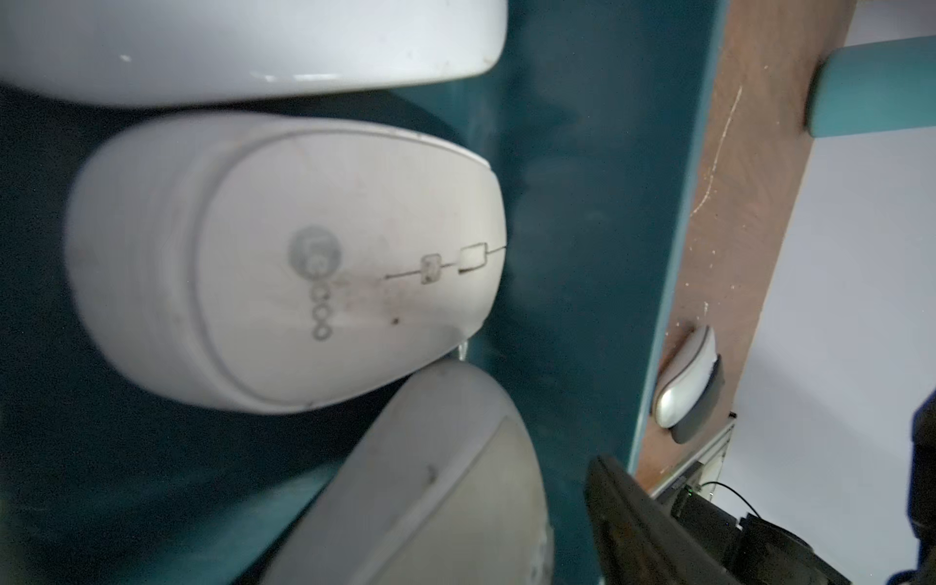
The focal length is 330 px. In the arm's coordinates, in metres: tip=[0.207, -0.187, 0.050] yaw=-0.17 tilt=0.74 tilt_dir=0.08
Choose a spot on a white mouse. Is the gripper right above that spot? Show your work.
White mouse: at (284, 254)
Where the gripper would land: (413, 418)
Gap right in the picture ≈ -0.038 m
Gap up in the picture ≈ 0.067 m
Picture right, in the arm's axes = (cos(yaw), sin(yaw)) = (cos(-0.17), sin(-0.17)) = (0.986, -0.169)
Picture up, in the arm's axes = (-sin(yaw), cos(yaw)) = (0.169, 0.986)
Move = gap right · picture right + gap up · picture up = -0.038 · (0.986, -0.169) + 0.067 · (0.169, 0.986) = (-0.026, 0.072) m
Goal = tip + move = (0.207, -0.187) + (-0.026, 0.072) = (0.181, -0.115) m
Distance to move = √((-0.026)² + 0.072²) = 0.077 m
Lined up (within 0.02 m)? 0.077 ≥ 0.02, so no
